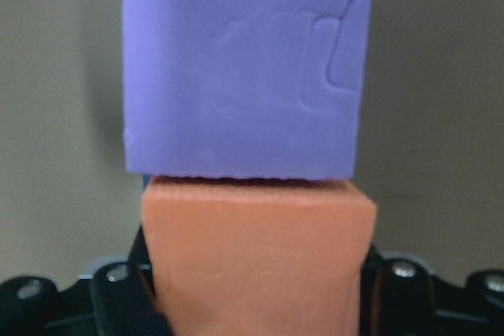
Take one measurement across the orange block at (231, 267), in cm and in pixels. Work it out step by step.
True size ≈ 4.9 cm
Edges: (152, 266), (359, 270)
Apparent size = √((359 - 152)² + (270 - 266)²) = 207 px
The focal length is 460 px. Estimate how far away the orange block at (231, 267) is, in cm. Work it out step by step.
Distance = focal length × true size / apparent size = 460 × 4.9 / 207 = 10.9 cm
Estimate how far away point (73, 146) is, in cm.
18.1
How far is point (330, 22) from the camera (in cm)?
10.8
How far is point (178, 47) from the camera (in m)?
0.110
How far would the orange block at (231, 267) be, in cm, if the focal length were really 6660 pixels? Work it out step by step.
Distance = focal length × true size / apparent size = 6660 × 4.9 / 207 = 157.7 cm
